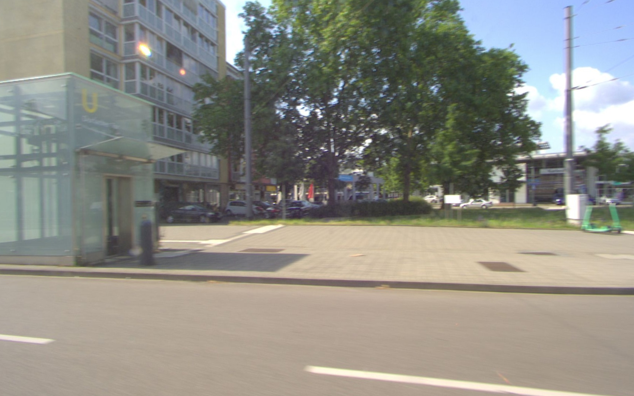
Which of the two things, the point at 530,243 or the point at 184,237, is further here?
the point at 184,237

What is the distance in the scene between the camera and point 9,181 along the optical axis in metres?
8.96

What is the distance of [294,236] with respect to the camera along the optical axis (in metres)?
14.7

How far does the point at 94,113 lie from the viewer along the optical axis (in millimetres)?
9635

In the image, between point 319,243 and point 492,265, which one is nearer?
point 492,265

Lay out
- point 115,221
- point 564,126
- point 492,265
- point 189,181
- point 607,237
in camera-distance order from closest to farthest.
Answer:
point 492,265, point 115,221, point 607,237, point 564,126, point 189,181

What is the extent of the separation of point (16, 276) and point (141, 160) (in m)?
4.44

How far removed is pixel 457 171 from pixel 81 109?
16.3m

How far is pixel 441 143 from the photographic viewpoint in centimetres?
1938

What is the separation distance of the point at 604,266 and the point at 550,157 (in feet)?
181

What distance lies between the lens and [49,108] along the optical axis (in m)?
8.75

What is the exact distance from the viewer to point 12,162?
8962 millimetres

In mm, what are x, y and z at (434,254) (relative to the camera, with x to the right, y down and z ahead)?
(3247, 1497, 10057)

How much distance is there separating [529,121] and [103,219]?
41.3 metres

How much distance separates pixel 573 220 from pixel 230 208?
2816 cm

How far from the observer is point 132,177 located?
11.0 meters

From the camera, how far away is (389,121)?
2949 cm

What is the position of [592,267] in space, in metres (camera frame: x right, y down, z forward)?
(5.95, 1.44, 7.86)

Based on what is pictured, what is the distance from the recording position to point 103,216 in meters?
11.5

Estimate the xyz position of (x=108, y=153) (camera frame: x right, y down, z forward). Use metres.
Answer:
(-5.54, -1.14, 9.78)

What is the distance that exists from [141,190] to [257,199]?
131ft

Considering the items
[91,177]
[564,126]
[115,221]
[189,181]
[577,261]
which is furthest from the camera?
[189,181]

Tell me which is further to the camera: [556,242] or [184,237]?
[184,237]
